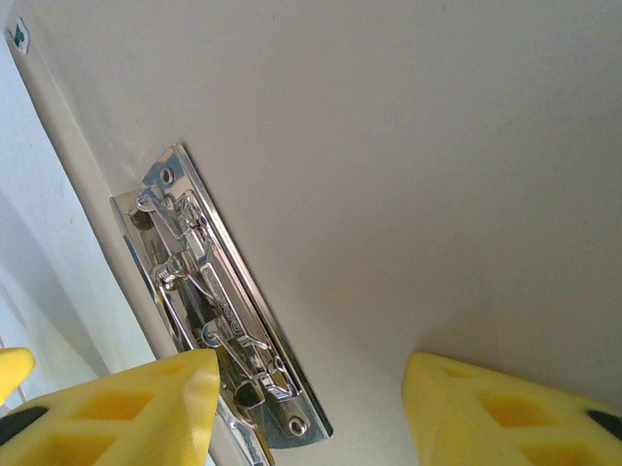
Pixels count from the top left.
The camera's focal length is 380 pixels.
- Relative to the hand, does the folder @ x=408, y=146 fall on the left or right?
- right
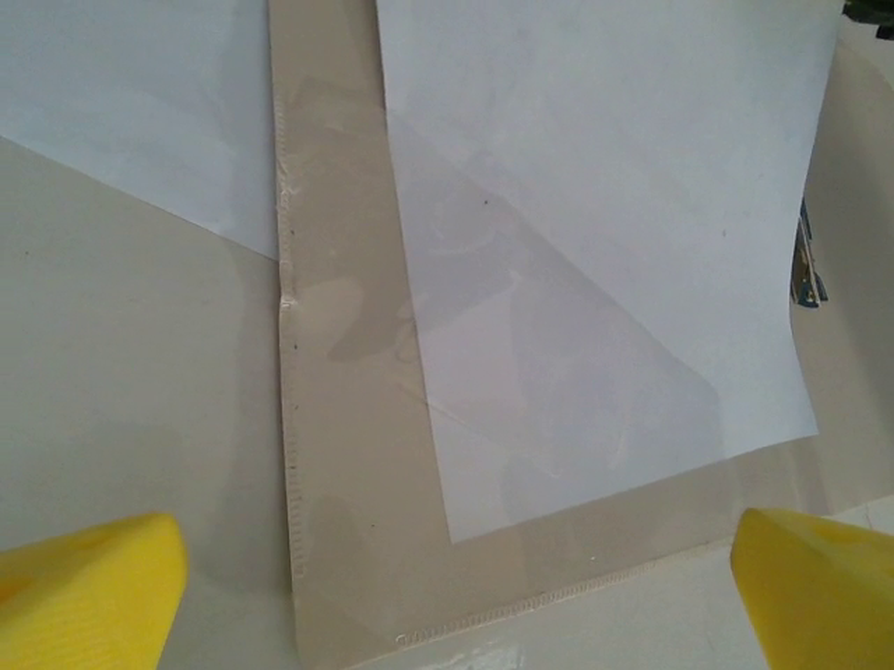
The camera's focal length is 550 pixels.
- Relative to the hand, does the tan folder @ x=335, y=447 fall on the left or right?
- left
